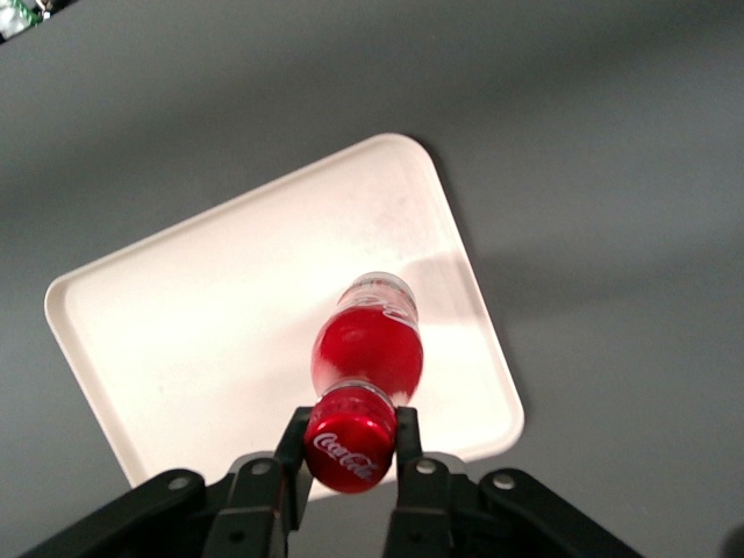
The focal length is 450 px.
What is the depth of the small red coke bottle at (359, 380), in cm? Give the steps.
Actual size ≈ 4.4 cm
Edge pixels: (312, 365), (409, 397)
Size in pixels = √((409 − 312)² + (397 − 365)²) = 102 px
Depth = focal length × actual size / size in pixels = 450 × 4.4 / 102 = 19.4 cm
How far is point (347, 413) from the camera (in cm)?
12.8
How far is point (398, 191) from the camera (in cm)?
34.2
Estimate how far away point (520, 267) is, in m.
0.341
